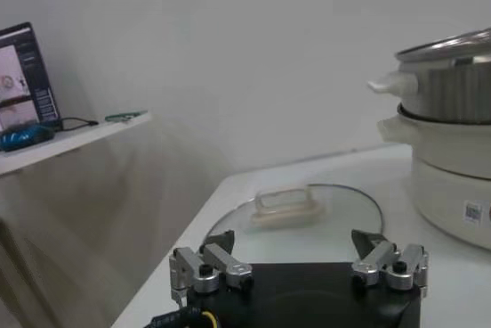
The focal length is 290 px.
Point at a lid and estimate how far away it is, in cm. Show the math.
Pixel: (292, 225)
Edge pixels: (215, 226), (381, 221)
Size in the image = √((381 - 215)² + (226 - 221)²) = 166 px
True size ≈ 28.2 cm
Depth = focal length · true size / size in the image = 290 · 28.2 / 166 = 49.3 cm
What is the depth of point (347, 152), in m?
0.722
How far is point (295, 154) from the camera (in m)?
0.745
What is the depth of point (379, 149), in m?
0.693
